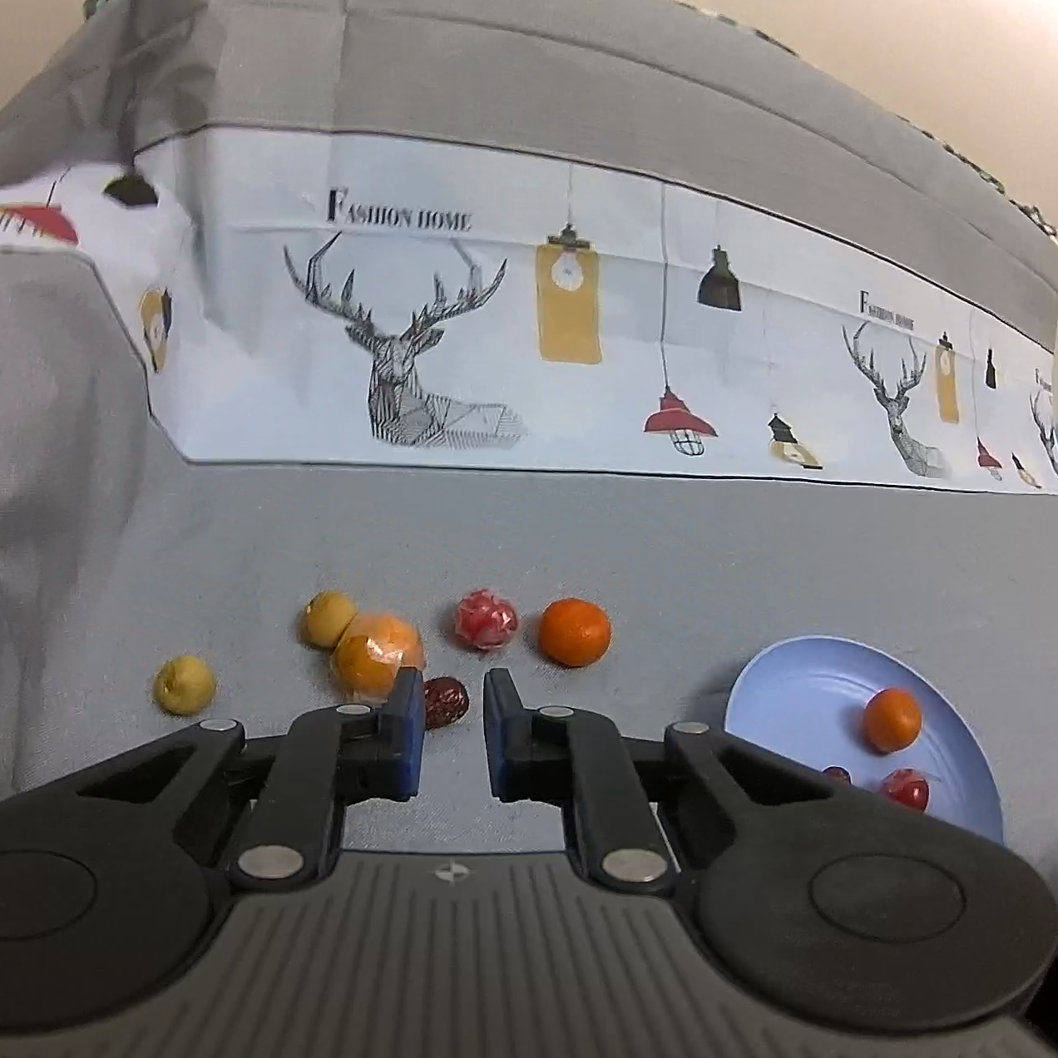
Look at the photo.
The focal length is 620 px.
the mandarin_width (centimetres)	4
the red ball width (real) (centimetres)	3
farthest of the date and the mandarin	mandarin
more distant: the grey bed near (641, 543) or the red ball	grey bed
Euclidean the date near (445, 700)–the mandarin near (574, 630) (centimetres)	8
